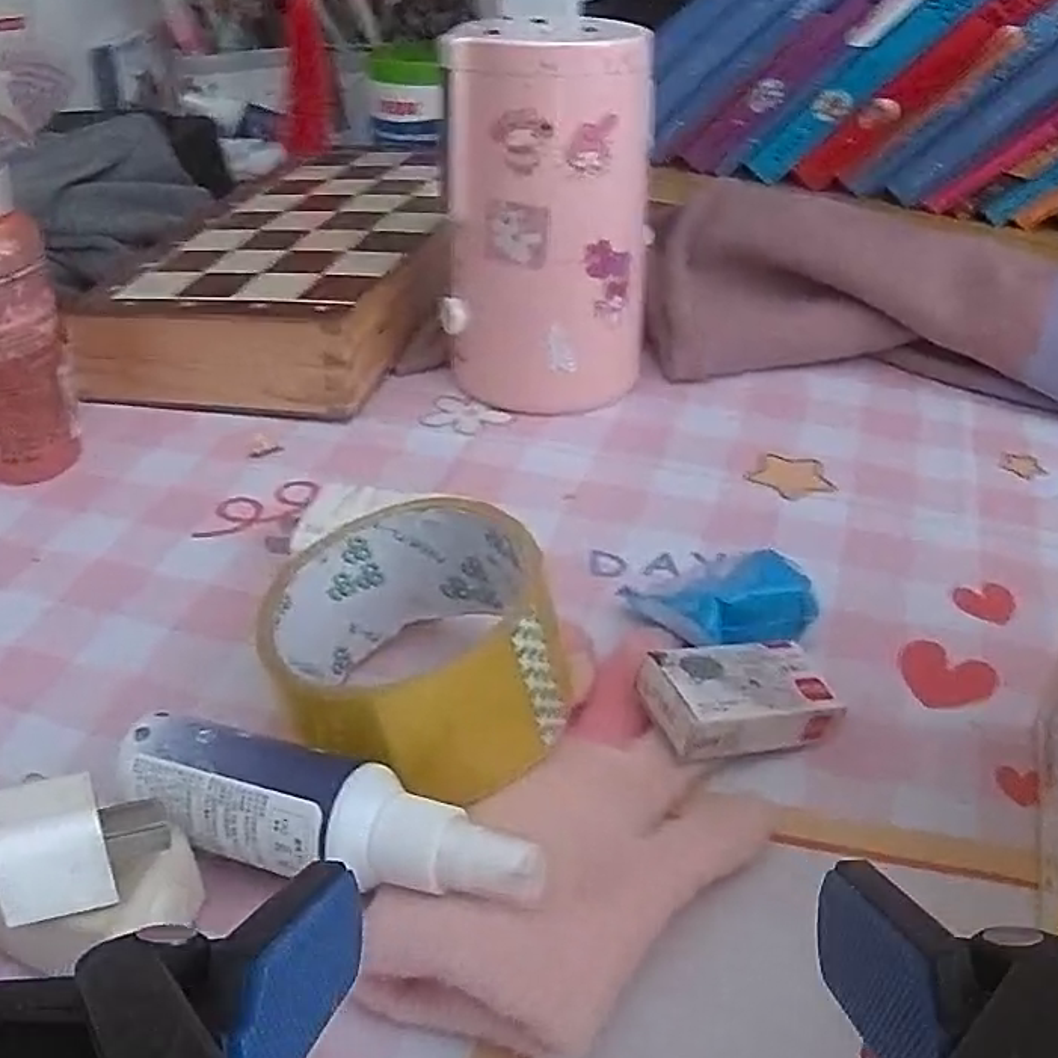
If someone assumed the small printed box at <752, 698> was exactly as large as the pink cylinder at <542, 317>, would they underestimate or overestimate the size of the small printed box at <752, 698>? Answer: Overestimate
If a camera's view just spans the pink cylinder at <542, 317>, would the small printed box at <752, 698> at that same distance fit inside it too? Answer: Yes
